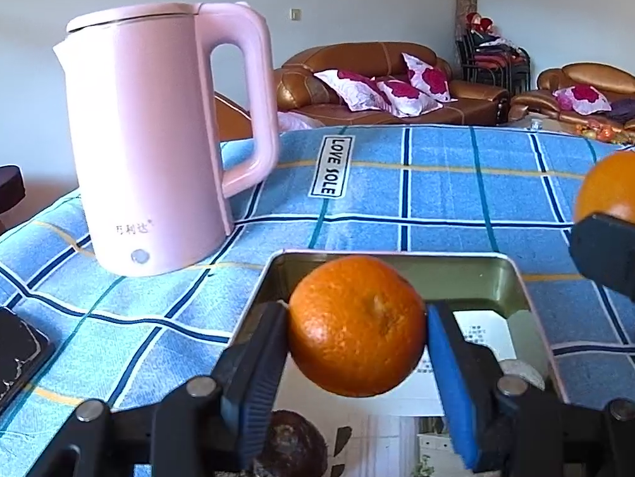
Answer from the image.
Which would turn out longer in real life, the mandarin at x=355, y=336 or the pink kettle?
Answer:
the pink kettle
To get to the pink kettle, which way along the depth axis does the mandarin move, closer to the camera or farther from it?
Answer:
farther
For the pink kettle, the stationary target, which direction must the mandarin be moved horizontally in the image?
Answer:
left
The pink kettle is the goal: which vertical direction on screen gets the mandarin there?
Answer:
up
